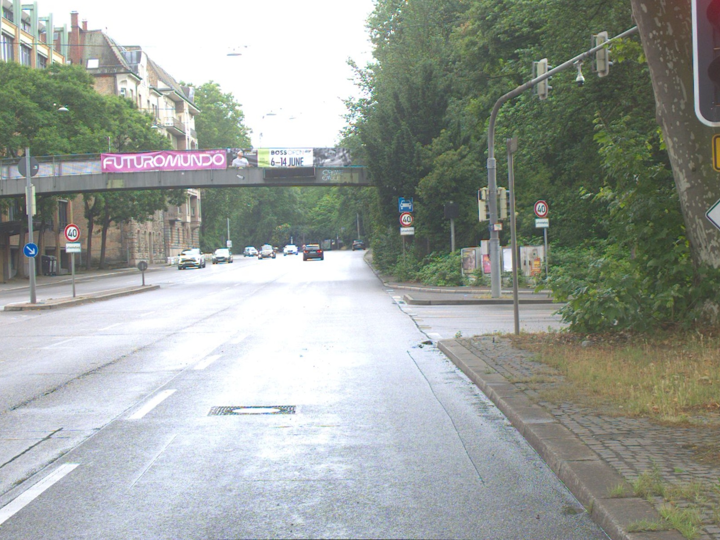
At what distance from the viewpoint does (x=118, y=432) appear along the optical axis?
13011 millimetres

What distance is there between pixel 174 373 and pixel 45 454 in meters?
7.68

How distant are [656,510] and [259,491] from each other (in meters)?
2.63

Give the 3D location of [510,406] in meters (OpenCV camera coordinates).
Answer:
(1.38, 1.24, 14.14)

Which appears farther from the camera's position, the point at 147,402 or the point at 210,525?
the point at 147,402

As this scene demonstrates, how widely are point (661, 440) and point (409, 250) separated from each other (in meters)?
59.4

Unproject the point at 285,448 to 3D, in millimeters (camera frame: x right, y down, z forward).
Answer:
(-577, 1361, 11837)

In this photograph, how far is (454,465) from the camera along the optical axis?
1090cm

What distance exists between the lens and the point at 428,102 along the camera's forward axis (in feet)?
212

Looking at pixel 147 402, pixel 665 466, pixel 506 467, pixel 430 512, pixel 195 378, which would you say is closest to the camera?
pixel 430 512

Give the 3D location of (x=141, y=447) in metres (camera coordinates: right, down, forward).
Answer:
(-1.71, 1.38, 12.03)

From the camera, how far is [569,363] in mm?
17922

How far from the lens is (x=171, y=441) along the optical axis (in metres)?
12.4

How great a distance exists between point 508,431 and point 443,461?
167cm

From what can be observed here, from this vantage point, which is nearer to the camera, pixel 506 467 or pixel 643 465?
pixel 643 465

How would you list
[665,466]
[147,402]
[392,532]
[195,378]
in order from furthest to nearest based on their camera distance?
[195,378], [147,402], [665,466], [392,532]

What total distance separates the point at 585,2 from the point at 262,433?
44088 mm

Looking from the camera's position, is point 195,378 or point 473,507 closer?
point 473,507

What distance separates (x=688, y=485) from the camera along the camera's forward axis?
29.6ft

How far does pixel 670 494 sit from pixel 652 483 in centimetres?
41

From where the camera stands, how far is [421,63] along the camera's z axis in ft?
237

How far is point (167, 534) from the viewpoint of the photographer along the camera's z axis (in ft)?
27.3

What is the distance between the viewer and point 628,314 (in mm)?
20829
